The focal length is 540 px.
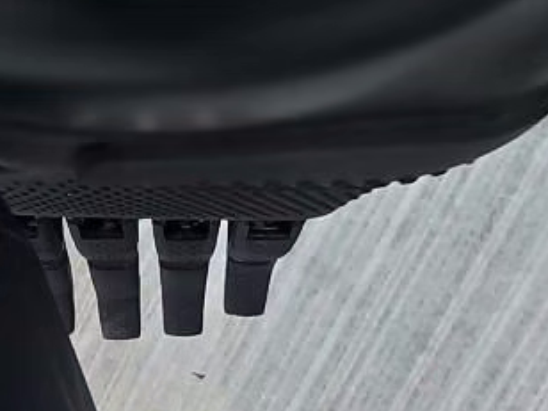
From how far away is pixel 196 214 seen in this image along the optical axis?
0.306 feet

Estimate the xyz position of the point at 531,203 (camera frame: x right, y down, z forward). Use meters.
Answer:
(0.294, 0.003, 0.700)

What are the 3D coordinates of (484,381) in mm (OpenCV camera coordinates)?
(244, 210, 667)

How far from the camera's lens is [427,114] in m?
0.068

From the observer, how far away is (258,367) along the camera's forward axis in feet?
2.699

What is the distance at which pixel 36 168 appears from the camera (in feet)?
0.196

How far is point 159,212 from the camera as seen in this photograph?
0.089 meters

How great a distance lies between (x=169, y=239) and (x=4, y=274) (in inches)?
3.30

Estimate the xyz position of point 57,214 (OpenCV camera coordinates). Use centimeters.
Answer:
(-3.6, 0.1, 8.6)

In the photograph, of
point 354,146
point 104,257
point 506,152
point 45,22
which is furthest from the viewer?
point 506,152

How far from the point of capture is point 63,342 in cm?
6.1

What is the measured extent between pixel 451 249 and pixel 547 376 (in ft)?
0.585

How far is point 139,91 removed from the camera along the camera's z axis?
0.176 feet

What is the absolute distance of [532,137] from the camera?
72.0 centimetres

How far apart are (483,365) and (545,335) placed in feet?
0.239

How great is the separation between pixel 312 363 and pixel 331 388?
1.79 inches

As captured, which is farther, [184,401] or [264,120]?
[184,401]

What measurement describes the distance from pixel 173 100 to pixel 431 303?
713 mm

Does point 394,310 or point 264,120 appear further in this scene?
point 394,310

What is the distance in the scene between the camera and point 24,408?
0.163 feet

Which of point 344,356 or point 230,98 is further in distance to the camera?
point 344,356

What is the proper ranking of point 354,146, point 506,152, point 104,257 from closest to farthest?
point 354,146
point 104,257
point 506,152
